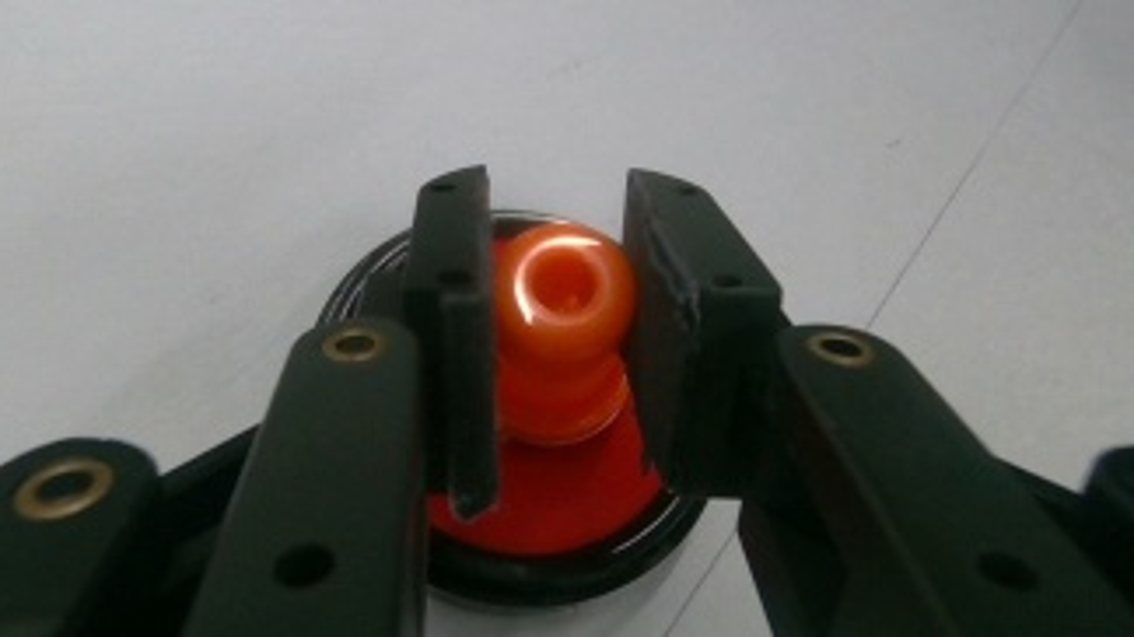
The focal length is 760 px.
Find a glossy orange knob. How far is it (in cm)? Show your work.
Pixel: (561, 274)
Edge pixels: (565, 225), (565, 442)
Apparent size = 442 - 225 = 217 px
True size ≈ 3.1 cm
Distance = focal length · true size / apparent size = 760 · 3.1 / 217 = 10.9 cm
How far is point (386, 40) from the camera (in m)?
0.17
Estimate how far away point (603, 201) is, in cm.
15.7
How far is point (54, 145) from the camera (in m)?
0.14
